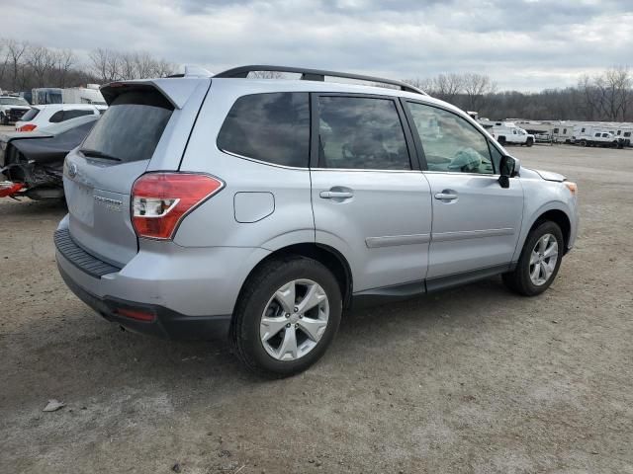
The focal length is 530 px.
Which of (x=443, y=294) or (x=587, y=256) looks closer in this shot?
(x=443, y=294)

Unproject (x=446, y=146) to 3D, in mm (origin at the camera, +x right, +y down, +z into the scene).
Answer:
(1009, -702, 4141)

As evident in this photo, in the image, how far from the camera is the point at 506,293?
5.16 metres

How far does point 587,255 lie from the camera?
22.2 ft

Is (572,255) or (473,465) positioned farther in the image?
(572,255)

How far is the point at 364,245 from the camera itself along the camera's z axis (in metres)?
3.48

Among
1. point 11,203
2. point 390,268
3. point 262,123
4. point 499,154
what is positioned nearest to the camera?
point 262,123

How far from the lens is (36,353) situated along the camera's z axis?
3641 mm

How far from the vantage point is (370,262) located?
3.57 meters

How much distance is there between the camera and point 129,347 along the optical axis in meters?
3.76

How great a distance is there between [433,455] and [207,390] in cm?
137

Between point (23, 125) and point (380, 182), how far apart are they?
11.5 meters

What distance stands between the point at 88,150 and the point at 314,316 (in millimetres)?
1843

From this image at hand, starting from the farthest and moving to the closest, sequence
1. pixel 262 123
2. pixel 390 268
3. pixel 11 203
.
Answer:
1. pixel 11 203
2. pixel 390 268
3. pixel 262 123

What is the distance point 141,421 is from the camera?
2.89m

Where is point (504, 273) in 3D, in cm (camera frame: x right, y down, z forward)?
(170, 33, 483)

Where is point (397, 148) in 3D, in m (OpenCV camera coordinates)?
(0.57, -0.62, 3.77)

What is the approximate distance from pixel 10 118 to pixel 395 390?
38.7 metres

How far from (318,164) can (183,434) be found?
5.64 ft

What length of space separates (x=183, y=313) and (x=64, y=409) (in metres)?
0.90

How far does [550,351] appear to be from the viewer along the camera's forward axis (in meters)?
3.92

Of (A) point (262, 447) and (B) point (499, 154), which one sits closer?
(A) point (262, 447)

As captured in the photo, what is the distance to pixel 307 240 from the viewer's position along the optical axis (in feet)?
10.3
